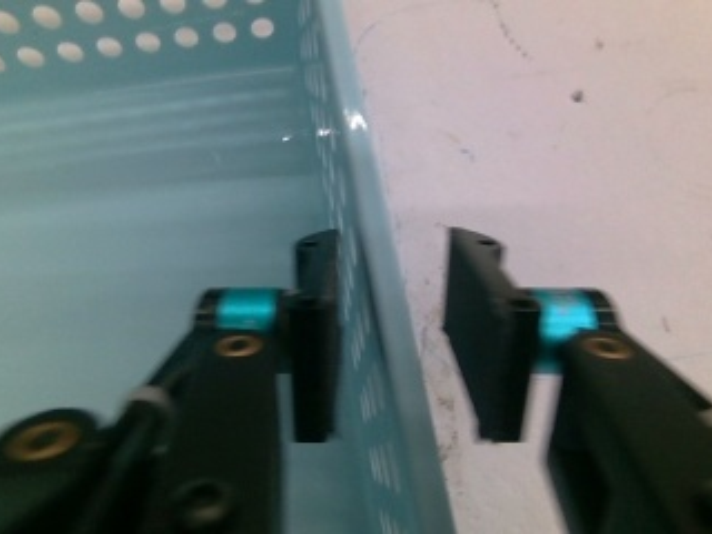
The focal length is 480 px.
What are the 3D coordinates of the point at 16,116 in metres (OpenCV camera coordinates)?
(-0.143, -0.064, 0.201)

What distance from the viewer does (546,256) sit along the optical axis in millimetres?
181

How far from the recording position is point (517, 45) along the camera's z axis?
21.9cm

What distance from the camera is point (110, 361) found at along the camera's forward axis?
17.1 centimetres

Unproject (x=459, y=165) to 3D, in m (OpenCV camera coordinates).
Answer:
(0.042, -0.041, 0.195)

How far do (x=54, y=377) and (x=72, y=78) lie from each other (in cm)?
12.1

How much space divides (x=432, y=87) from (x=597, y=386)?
0.171 metres

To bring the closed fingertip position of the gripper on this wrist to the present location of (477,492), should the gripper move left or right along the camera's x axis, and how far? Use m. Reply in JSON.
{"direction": "right", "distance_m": 0.029}

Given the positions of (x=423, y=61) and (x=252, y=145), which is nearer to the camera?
(x=252, y=145)

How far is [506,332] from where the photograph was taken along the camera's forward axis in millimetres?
81

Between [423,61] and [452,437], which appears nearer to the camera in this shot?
[452,437]

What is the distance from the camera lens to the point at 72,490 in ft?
0.171

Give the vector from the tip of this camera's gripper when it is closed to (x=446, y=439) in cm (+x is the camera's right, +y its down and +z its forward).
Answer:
(2.0, 5.4, 4.6)

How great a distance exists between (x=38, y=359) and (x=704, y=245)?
251mm

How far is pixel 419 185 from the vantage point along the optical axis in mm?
191

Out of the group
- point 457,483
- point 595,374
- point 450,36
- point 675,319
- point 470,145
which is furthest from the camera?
point 450,36

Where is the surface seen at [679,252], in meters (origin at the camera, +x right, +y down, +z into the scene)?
(0.122, -0.005, 0.182)

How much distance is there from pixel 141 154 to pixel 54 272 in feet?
0.184

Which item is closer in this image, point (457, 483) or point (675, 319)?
point (457, 483)

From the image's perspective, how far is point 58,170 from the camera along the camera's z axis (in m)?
0.192

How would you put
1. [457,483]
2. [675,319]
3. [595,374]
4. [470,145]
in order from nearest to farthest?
[595,374]
[457,483]
[675,319]
[470,145]

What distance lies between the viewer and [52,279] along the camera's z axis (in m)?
0.181

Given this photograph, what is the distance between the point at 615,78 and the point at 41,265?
0.823ft

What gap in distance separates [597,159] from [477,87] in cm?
5.8

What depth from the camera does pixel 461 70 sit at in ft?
0.700

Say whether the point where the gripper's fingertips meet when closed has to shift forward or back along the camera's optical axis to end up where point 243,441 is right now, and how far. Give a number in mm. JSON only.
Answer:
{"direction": "back", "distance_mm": 56}

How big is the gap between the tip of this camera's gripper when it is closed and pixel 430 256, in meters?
0.072
